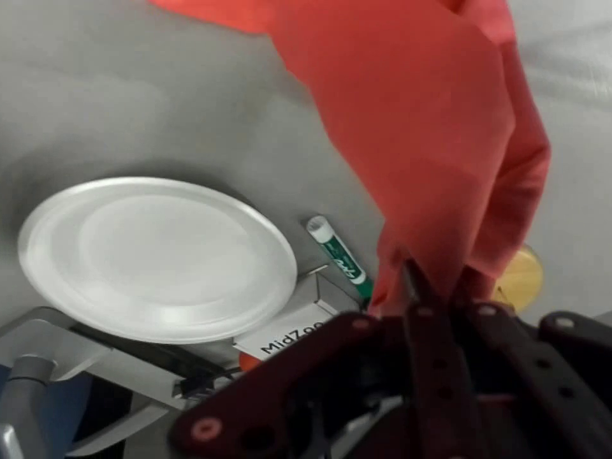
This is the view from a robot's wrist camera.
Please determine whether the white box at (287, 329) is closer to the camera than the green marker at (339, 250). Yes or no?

no

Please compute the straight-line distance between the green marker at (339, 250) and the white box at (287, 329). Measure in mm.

approximately 126 millimeters

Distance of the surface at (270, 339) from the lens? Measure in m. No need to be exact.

approximately 0.51 meters

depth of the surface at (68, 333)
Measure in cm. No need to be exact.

approximately 49 centimeters

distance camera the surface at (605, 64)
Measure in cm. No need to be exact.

approximately 31 centimeters

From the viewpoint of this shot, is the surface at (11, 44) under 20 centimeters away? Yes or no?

no

